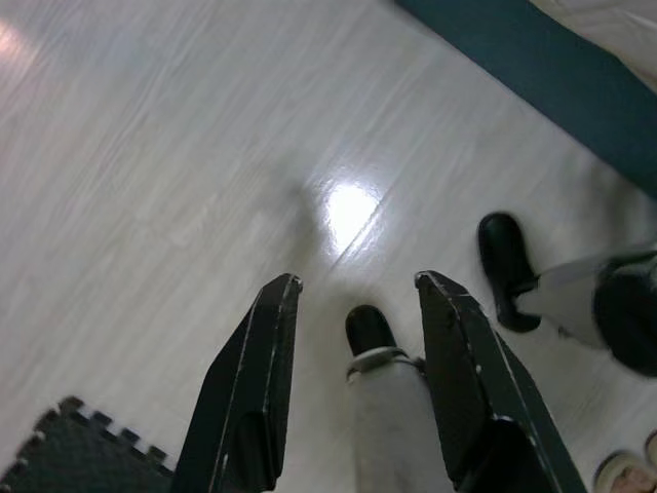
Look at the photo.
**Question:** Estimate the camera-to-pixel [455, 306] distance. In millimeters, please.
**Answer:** About 87 mm

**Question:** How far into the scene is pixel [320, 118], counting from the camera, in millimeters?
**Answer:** About 673 mm

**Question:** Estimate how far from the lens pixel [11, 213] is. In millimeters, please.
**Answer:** About 703 mm

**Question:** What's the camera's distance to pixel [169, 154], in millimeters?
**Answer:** About 689 mm

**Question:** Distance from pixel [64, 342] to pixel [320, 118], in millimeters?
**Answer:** About 570 mm

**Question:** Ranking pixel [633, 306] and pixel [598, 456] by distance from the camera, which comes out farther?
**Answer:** Pixel [598, 456]

